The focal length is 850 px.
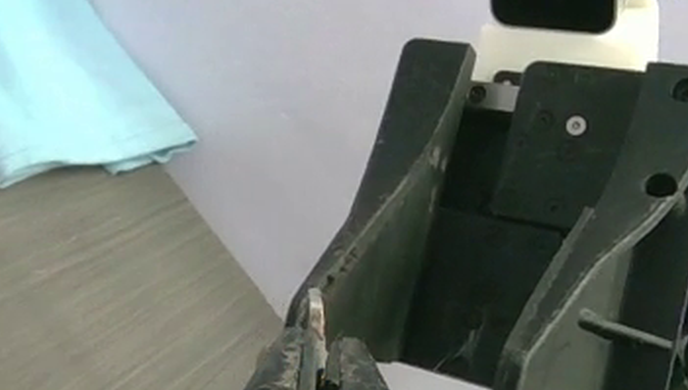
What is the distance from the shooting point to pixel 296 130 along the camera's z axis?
2.857 ft

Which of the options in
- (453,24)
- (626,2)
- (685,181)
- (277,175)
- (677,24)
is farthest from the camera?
(277,175)

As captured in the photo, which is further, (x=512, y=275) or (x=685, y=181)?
(x=512, y=275)

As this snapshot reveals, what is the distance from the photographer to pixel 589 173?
0.248m

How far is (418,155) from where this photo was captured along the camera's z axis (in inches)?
9.43

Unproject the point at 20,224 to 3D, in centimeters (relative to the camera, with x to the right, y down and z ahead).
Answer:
(-26.6, 2.5, 68.9)

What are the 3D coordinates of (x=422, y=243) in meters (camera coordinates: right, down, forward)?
(0.023, 0.015, 0.251)

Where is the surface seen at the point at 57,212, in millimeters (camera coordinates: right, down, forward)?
(-248, 16, 731)

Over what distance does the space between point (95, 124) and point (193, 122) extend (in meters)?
0.138

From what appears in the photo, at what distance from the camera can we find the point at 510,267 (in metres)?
0.251

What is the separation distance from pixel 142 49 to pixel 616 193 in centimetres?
77.8

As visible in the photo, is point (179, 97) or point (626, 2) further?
point (179, 97)

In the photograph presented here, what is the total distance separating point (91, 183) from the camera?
0.788m

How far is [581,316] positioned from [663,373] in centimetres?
4.3

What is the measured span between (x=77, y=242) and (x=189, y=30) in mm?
280

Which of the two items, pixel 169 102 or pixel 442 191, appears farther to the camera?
pixel 169 102

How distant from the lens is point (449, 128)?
0.252 metres

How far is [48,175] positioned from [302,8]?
29.2 centimetres

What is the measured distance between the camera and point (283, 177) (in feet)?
2.911

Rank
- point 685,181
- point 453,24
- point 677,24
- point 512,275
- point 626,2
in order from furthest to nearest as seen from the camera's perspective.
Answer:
1. point 453,24
2. point 677,24
3. point 626,2
4. point 512,275
5. point 685,181

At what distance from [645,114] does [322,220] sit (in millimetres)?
662

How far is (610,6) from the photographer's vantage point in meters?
0.266

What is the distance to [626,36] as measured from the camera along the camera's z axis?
10.62 inches
